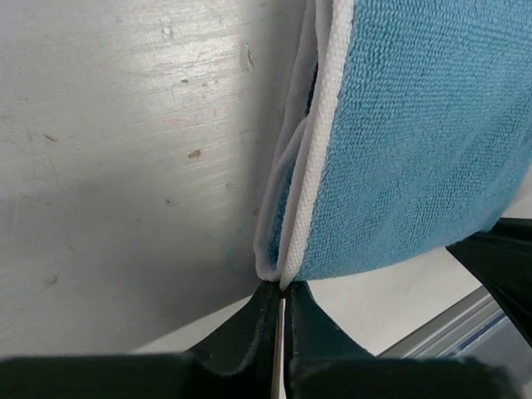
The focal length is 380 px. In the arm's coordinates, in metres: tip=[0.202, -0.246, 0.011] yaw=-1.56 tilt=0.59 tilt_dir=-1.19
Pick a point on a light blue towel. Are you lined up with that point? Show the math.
Light blue towel: at (444, 72)
Going straight down, the gripper lands at: (283, 269)
Error right in the picture: about 0.044 m
Error up in the picture: about 0.076 m
Picture right, in the arm's axes = (cos(yaw), sin(yaw)) = (cos(-1.56), sin(-1.56)) = (0.011, -1.000)
Picture up, in the arm's axes = (-sin(yaw), cos(yaw)) = (1.000, 0.011)
Move = error right * picture right + error up * picture up = 0.044 * (0.011, -1.000) + 0.076 * (1.000, 0.011) = (0.076, -0.043) m
Target = tip + move = (0.202, -0.246) + (0.076, -0.043) = (0.278, -0.289) m
Length of the move = sqrt(0.076^2 + (-0.043)^2) = 0.087 m
Lined up (within 0.02 m)? 0.087 >= 0.02, so no
